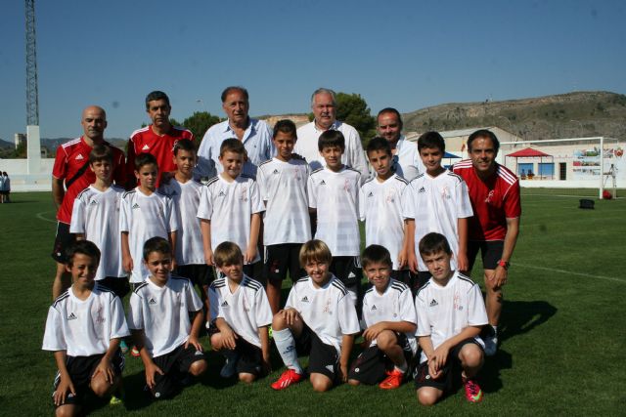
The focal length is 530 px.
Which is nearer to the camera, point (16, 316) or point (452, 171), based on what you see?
point (452, 171)

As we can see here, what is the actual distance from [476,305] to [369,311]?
86 cm

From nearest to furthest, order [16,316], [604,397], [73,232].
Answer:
[604,397] < [73,232] < [16,316]

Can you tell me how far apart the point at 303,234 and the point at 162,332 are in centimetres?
152

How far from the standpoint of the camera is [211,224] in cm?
492

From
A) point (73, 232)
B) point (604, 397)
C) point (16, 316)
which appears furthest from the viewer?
point (16, 316)

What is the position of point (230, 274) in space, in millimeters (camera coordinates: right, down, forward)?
(-672, 541, 4340)

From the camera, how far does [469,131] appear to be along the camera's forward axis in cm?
6444

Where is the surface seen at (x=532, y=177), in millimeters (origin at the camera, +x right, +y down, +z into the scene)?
(17618, -2511, 42844)

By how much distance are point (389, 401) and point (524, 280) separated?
4.78m

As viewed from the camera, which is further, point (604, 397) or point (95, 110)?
point (95, 110)

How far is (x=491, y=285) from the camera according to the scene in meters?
4.98

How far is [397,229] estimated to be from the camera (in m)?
4.88

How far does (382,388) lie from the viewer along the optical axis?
156 inches

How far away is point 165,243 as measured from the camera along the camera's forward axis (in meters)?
4.10

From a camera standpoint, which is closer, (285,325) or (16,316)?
(285,325)

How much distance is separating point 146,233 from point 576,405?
11.9 feet

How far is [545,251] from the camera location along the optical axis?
10.1 m

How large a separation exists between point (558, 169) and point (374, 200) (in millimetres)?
45885

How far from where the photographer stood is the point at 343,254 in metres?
4.82

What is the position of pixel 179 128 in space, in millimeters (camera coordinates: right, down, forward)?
(-1407, -845, 5629)

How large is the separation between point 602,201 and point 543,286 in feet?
57.1

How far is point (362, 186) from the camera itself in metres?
5.04
